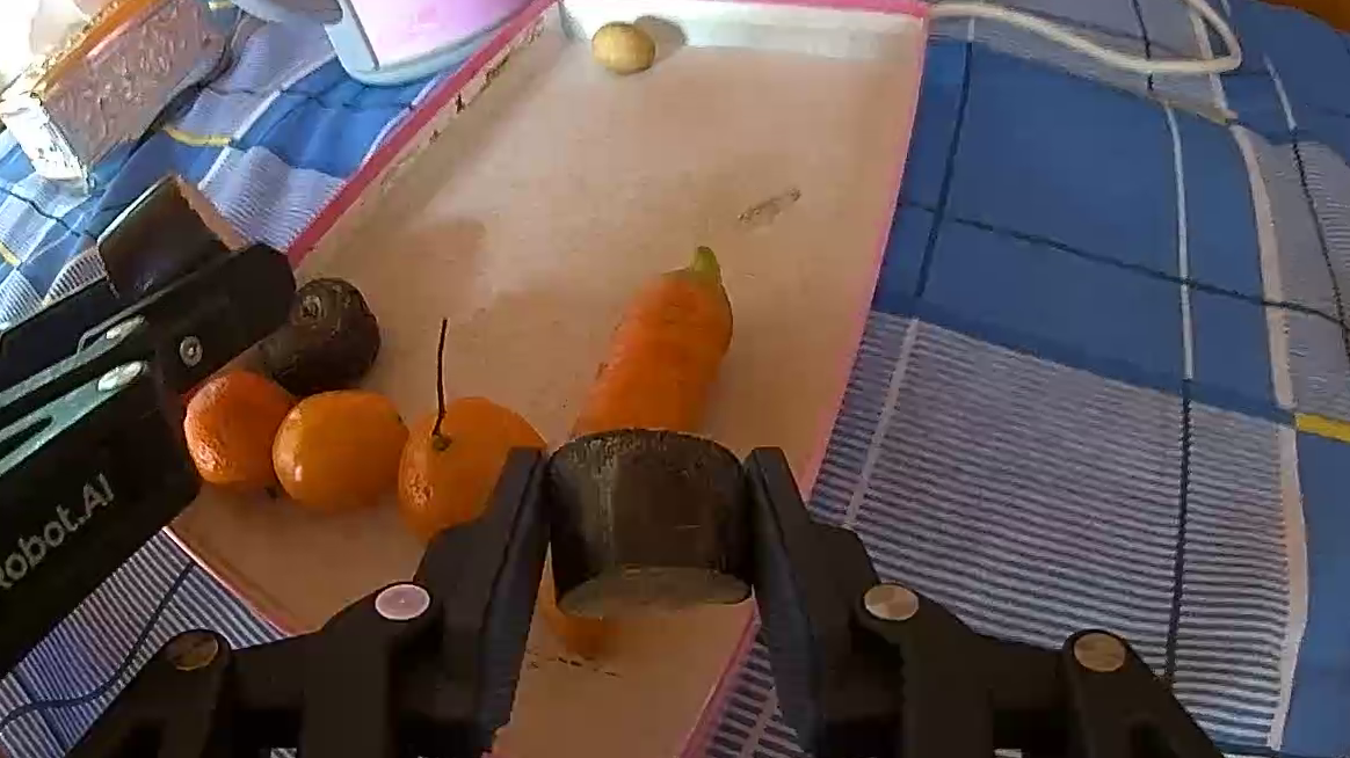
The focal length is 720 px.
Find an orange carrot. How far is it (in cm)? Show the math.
Position in the image: (666, 343)
Edges: (616, 331), (719, 378)
Size in the image = sqrt((719 - 616)**2 + (378 - 331)**2) = 113 px
Real size ~ 2.9 cm
Distance from the camera = focal length * real size / size in the image = 720 * 2.9 / 113 = 18.5 cm
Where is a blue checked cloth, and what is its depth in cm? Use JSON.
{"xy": [1124, 187], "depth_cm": 22.4}
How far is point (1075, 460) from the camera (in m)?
0.163
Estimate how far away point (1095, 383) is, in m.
0.177
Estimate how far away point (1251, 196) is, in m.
0.207
